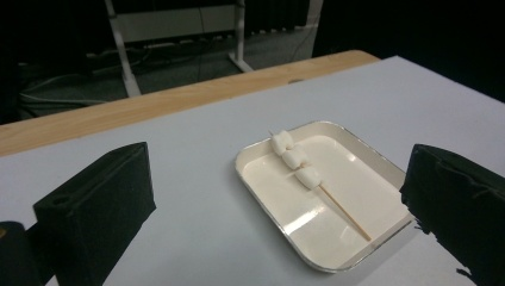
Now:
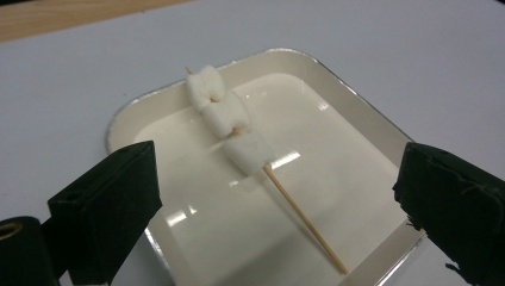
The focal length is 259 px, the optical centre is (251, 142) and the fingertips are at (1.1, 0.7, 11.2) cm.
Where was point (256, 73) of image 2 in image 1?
[307, 135]
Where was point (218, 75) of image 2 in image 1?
[289, 135]
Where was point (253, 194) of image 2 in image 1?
[313, 200]
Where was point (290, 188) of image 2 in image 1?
[335, 196]
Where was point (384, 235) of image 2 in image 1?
[392, 224]
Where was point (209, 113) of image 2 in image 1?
[287, 155]
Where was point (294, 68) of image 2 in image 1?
[330, 132]
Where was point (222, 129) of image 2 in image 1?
[295, 163]
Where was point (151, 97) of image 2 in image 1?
[253, 146]
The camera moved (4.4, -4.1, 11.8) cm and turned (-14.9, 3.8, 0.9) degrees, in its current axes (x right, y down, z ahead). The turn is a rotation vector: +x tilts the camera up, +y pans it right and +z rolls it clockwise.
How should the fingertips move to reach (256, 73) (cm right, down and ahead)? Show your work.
Match in image 1: (307, 135)
Lens distortion: small
Without the rotation = (307, 135) rotated by (14.9, -3.8, -0.9) degrees = (290, 65)
Shift in x = 290 - 256 = 34 px
Pixels from centre = 290 - 251 = 39 px
Depth = (focal length * move right - pixels from centre * move ahead) / shift = (259 * 4.4 - 39 * 11.8) / 34 = (1139.6 - 460.2) / 34 = 679.4 / 34 = 20.0 cm
Right of the camera = (x - centre x) * depth / focal length = (256 - 251) * 20.0 / 259 = 0.4 cm
Down from the camera = (y - centre y) * depth / focal length = (73 - 142) * 20.0 / 259 = -5.3 cm
From the fingertips = (right, down, depth) - fingertips = (0.4, -5.3, 20.0) - (1.1, 0.7, 11.2) = (-0.7, -6.0, 8.8) cm
Would closing now pinch that exact spot? no
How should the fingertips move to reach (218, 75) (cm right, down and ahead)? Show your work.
Match in image 1: (289, 135)
Lens distortion: small
Without the rotation = (289, 135) rotated by (14.9, -3.8, -0.9) degrees = (272, 65)
Shift in x = 272 - 218 = 54 px
Pixels from centre = 272 - 251 = 21 px
Depth = (focal length * move right - pixels from centre * move ahead) / shift = (259 * 4.4 - 21 * 11.8) / 54 = (1139.6 - 247.8) / 54 = 891.8 / 54 = 16.5 cm
Right of the camera = (x - centre x) * depth / focal length = (218 - 251) * 16.5 / 259 = -2.1 cm
Down from the camera = (y - centre y) * depth / focal length = (75 - 142) * 16.5 / 259 = -4.3 cm
From the fingertips = (right, down, depth) - fingertips = (-2.1, -4.3, 16.5) - (1.1, 0.7, 11.2) = (-3.2, -5.0, 5.3) cm
Would closing now pinch that exact spot? no
